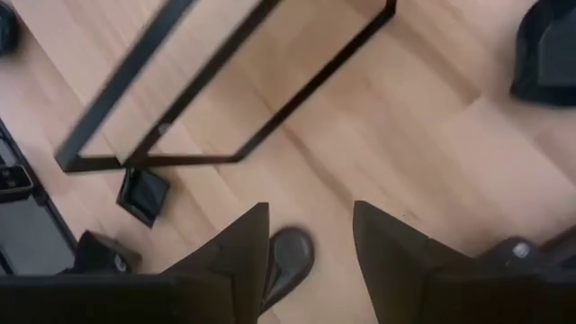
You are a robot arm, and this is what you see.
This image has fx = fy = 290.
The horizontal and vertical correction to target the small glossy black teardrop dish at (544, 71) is 6.5 inches to the right and 1.8 inches up.
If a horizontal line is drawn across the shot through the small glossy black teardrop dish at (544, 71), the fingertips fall below it.
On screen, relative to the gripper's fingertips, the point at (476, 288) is lower.
